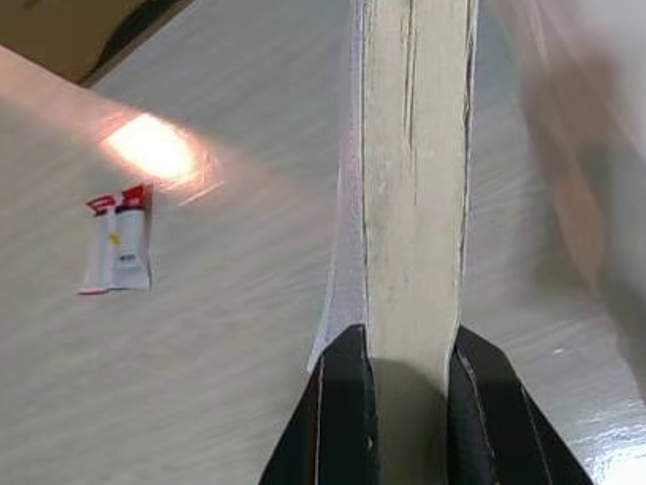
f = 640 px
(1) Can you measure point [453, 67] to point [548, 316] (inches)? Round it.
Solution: 24
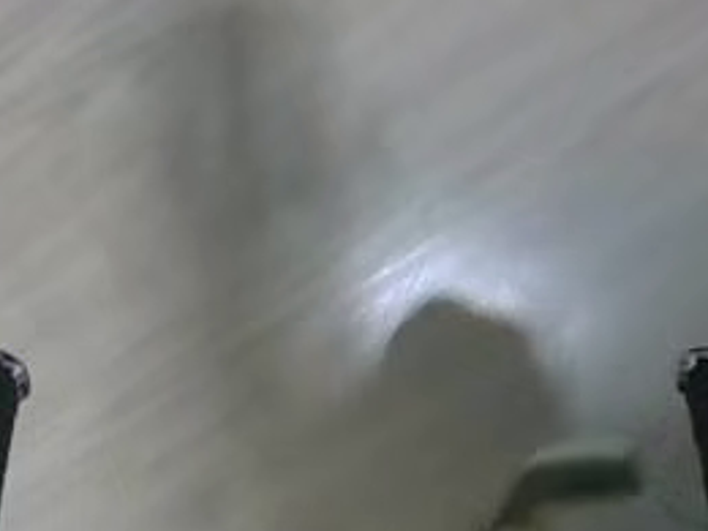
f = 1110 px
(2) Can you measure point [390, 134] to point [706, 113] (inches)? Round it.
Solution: 6
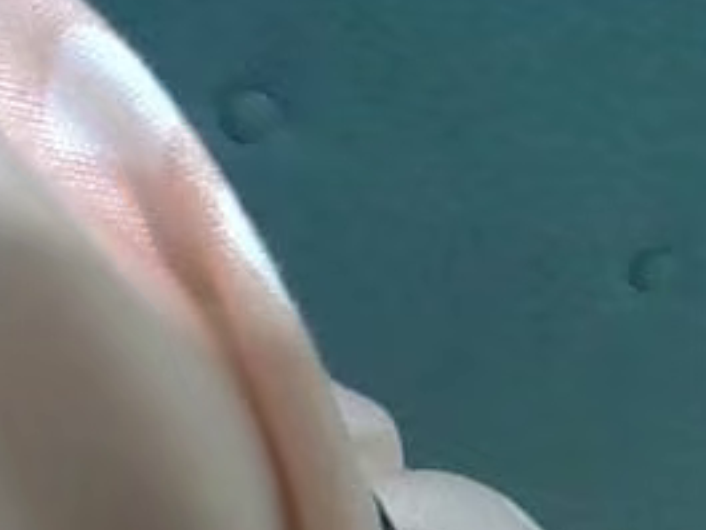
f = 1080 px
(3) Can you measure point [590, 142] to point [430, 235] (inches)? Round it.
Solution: 3
